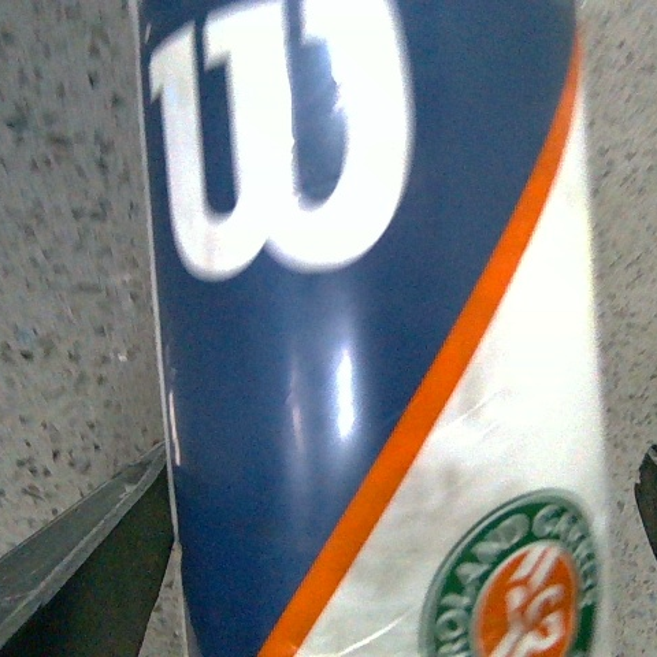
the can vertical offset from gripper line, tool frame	5.2 cm up.
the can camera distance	6.5 cm.
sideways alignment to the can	0.7 cm to the left.
